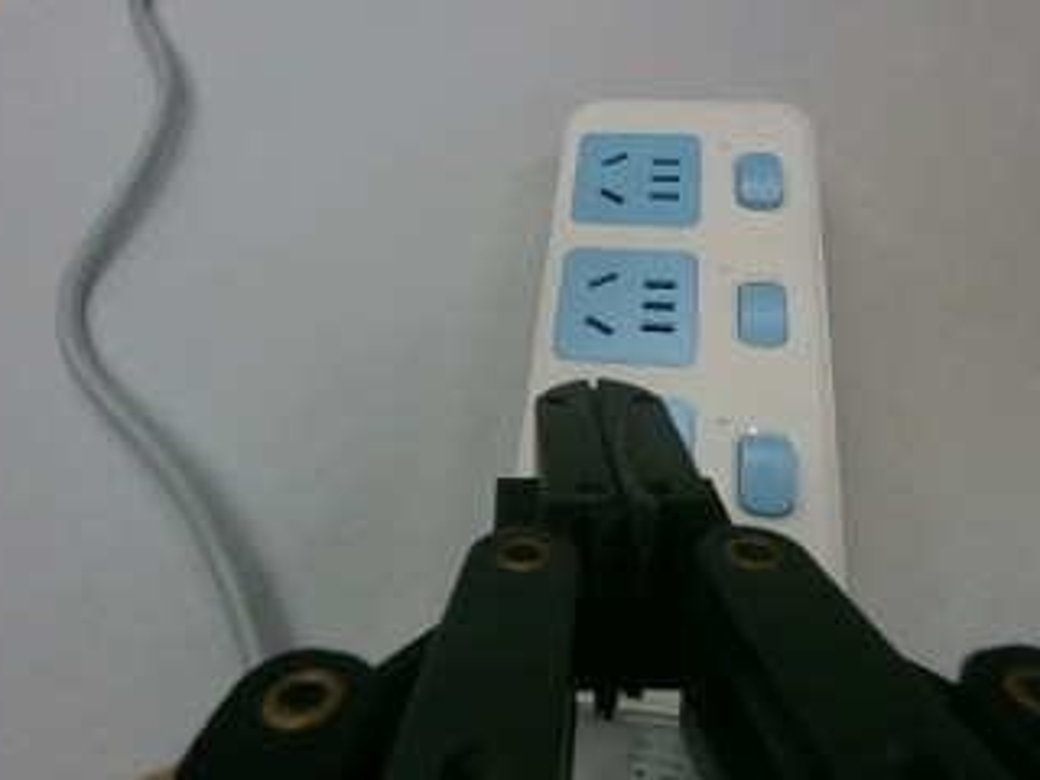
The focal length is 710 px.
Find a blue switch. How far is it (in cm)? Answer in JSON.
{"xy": [762, 450], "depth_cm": 16.0}
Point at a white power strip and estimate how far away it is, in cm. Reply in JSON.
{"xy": [680, 294], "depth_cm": 18.0}
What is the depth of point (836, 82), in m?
0.25
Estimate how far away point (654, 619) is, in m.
0.08
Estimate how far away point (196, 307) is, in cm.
22.8
